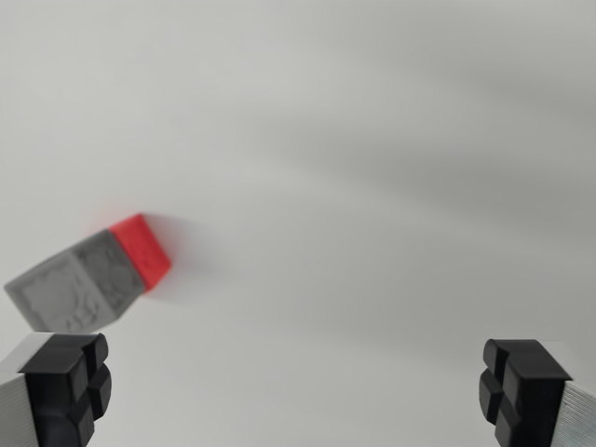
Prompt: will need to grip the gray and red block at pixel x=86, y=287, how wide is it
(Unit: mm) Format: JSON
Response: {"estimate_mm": 54}

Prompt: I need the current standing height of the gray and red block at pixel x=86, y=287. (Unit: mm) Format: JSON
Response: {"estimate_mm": 106}

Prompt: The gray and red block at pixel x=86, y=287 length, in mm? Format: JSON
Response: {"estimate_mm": 114}

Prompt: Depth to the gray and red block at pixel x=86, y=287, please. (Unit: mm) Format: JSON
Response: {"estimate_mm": 300}

